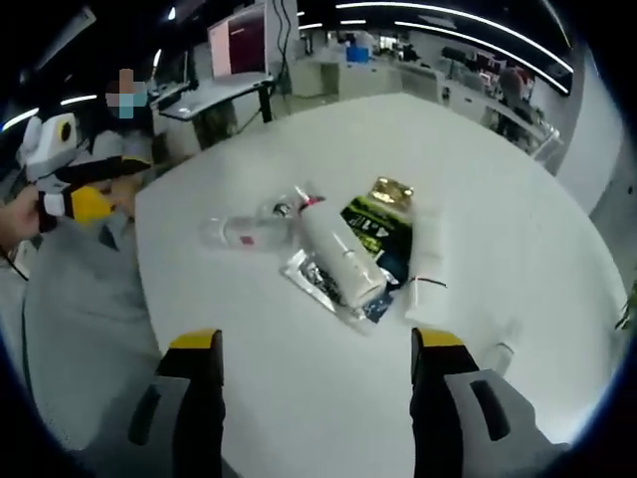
**What is the distance between the camera and the tube near (340,254)? Answer in inches. Roughly is fine.**
8 inches

**How far away does the point at (185,235) sit from the point where this was shot? Answer in inches. Roughly is fine.**
11 inches

**Checking: how far is the point at (432,252) from my camera right now? Answer in inches. Roughly is fine.**
8 inches

**Does the point at (228,328) lie farther from the camera than the point at (316,203)?**
no

**what depth is the point at (318,192) at
Answer in inches. Roughly is fine.**
12 inches

**Estimate the camera's range to the point at (348,166). Answer in inches. Roughly is fine.**
14 inches

**So is the point at (420,76) further from the camera than 100 inches, would you say?**
no

**In three-dimensional space, how far apart are the tube near (340,254) and the point at (432,252)? Answer in inches. Roughly is fine.**
4 inches

